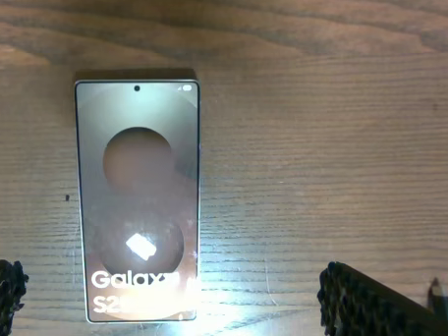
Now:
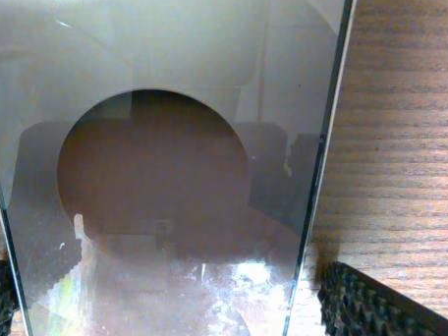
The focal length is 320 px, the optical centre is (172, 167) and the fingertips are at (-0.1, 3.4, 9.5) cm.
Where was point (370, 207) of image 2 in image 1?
[219, 173]
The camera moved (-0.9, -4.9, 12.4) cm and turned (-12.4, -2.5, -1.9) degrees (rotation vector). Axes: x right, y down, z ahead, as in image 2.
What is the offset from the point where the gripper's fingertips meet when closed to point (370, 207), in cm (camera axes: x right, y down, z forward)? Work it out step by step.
Same point in image 1: (219, 173)
Lens distortion: small
With the camera's turn undone = (219, 173) rotated by (12.4, 2.5, 1.9) degrees = (235, 105)
Shift in x = 235 - 370 = -135 px
Pixels from centre = 235 - 172 = 63 px
Depth = (focal length * move right - pixels from centre * move ahead) / shift = (320 * (-0.9) - 63 * 12.4) / (-135) = (-288 - 781.2) / (-135) = -1069.2 / (-135) = 7.9 cm
Right of the camera = (x - centre x) * depth / focal length = (370 - 172) * 7.9 / 320 = 4.9 cm
Down from the camera = (y - centre y) * depth / focal length = (207 - 167) * 7.9 / 320 = 1.0 cm
From the fingertips = (right, down, depth) - fingertips = (4.9, 1.0, 7.9) - (-0.1, 3.4, 9.5) = (5.0, -2.4, -1.6) cm
Between the fingers? no
